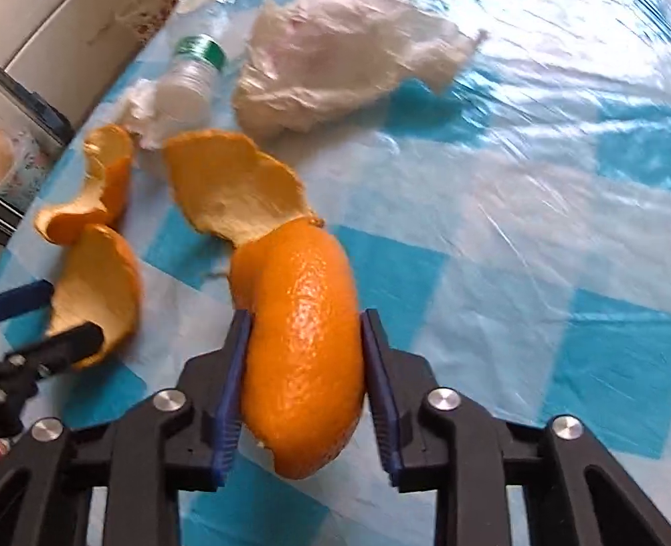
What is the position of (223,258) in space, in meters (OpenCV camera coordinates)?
(-0.057, -0.007, 0.207)

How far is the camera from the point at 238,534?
0.475 feet

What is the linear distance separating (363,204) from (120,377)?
158 mm

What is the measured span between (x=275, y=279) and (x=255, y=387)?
0.034 metres

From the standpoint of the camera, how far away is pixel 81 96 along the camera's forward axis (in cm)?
105.0

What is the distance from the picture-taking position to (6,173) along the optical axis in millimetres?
789

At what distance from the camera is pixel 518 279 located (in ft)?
0.503

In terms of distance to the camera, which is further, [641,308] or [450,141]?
[450,141]

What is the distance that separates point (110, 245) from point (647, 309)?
0.253 metres

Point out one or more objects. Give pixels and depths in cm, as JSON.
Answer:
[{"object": "large orange peel", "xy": [300, 349], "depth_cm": 10.0}]

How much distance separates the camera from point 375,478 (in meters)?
0.141

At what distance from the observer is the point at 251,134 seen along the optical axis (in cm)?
22.3

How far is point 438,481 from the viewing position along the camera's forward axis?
72 millimetres

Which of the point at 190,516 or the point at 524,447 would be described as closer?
the point at 524,447

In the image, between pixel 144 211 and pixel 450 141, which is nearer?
pixel 450 141

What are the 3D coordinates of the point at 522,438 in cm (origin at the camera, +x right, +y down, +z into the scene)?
(4.0, 3.6, 7.7)

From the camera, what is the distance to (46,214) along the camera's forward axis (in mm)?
202

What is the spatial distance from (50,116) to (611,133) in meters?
1.148
